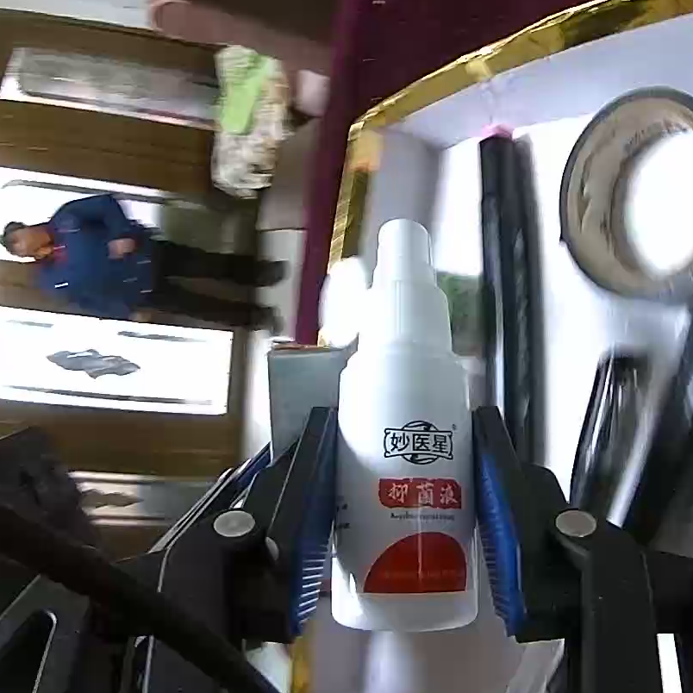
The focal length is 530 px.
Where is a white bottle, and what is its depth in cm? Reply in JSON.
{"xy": [410, 414], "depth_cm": 9.8}
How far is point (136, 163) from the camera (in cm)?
258.6
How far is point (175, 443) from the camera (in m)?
2.688
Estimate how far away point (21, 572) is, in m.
0.120
